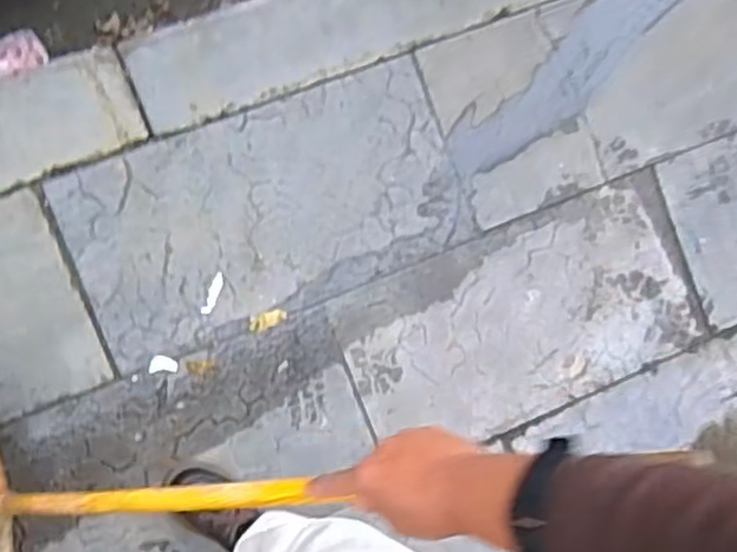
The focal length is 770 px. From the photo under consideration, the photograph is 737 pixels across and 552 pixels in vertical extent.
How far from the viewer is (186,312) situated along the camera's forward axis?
1122 millimetres

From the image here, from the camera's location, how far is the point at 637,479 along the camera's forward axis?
1.240 ft

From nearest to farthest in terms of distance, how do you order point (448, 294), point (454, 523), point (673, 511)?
point (673, 511) < point (454, 523) < point (448, 294)

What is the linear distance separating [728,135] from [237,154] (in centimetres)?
83.6

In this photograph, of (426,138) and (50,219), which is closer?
(50,219)

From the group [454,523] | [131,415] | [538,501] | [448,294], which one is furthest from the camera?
[448,294]

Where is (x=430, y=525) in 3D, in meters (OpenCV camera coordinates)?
(0.037, 0.156, 0.472)

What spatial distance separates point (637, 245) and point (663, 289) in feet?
0.28

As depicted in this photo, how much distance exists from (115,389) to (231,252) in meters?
0.27

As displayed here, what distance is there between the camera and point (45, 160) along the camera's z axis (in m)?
1.09

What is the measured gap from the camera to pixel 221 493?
2.065ft

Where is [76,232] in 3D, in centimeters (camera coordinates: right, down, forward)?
(-42.4, -6.2, 109.4)

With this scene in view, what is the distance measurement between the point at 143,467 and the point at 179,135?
492 mm

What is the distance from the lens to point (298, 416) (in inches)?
45.42

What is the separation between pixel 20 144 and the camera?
3.563 feet

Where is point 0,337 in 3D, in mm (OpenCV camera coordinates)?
(-527, 86, 1047)

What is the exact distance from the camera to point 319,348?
3.869ft

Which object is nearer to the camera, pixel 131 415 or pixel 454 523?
pixel 454 523

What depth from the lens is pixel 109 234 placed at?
1.10m

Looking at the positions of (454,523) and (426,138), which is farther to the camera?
(426,138)

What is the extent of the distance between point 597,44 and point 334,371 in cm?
69.2

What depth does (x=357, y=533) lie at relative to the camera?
0.69 m

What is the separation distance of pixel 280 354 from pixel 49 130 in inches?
18.26
